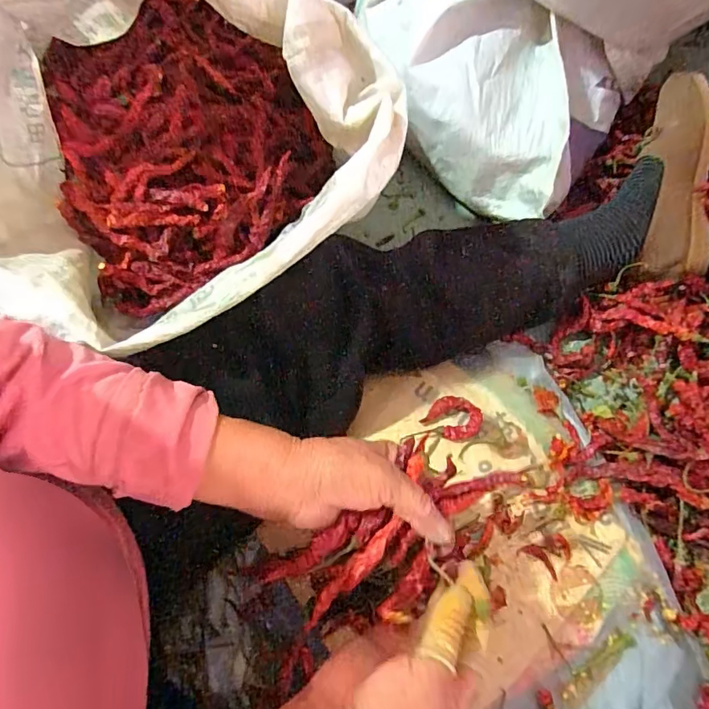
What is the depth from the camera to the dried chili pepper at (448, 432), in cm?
46.3
